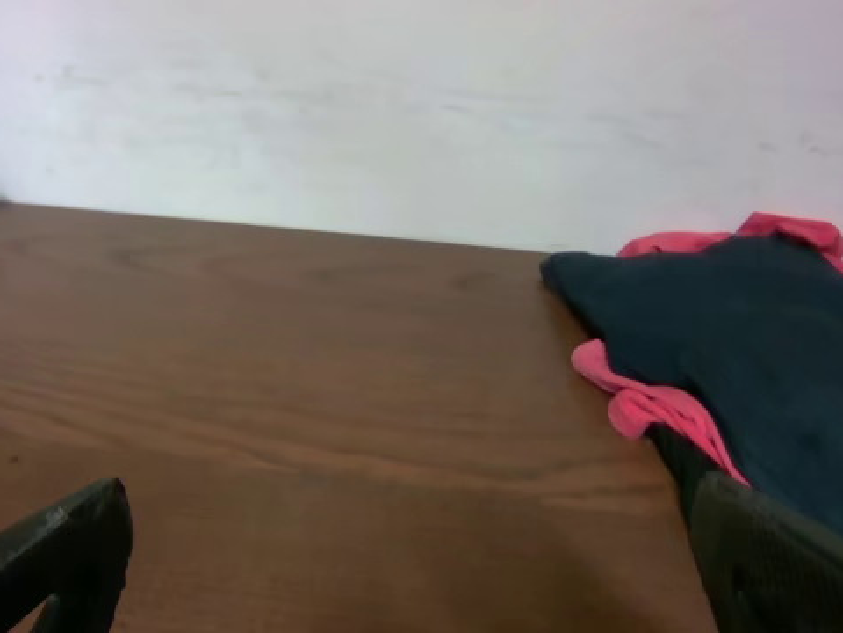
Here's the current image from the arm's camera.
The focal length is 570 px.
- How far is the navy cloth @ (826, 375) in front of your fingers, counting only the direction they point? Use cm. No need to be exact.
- 24 centimetres
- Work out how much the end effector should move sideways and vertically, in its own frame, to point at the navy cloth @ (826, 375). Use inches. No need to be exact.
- 10 inches right, 4 inches down
